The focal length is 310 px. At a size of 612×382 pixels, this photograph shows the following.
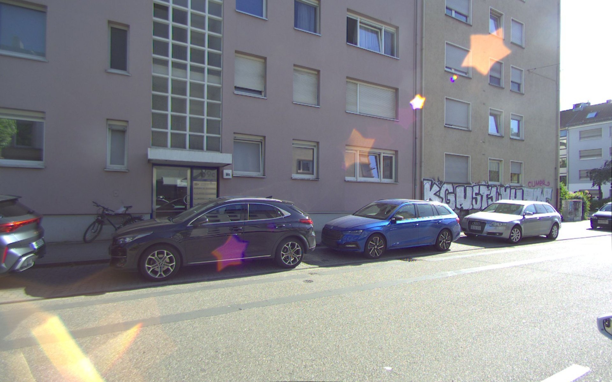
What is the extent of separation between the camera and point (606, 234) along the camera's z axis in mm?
13135

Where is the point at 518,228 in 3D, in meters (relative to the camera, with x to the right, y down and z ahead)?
(7.61, 1.23, 11.36)

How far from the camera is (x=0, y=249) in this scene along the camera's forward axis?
4.77m

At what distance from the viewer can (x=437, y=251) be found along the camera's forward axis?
906 centimetres

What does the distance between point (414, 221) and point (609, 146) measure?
174 feet

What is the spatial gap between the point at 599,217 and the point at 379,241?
16.0 metres

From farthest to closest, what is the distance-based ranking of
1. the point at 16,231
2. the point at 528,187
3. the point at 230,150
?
the point at 528,187, the point at 230,150, the point at 16,231

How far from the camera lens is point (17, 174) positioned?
320 inches

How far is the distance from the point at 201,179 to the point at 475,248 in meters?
8.96

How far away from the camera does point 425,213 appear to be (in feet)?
30.1

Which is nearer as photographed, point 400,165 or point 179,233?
point 179,233

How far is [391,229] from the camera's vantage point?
8.41 metres

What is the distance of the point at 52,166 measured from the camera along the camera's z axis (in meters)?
8.45

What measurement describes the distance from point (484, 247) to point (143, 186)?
10.6 meters

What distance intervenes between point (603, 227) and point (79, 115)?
75.4ft

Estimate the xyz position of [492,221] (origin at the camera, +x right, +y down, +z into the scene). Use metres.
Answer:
(6.57, 0.97, 11.22)

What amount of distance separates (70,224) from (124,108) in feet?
11.5

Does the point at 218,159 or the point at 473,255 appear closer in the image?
the point at 473,255

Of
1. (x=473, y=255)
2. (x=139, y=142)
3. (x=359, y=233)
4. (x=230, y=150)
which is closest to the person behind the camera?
(x=359, y=233)

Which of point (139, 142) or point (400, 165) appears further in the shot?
point (400, 165)

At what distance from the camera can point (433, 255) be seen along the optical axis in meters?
8.34

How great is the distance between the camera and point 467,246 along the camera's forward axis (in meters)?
9.94

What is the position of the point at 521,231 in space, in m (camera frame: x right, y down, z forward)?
(7.86, 1.35, 11.58)
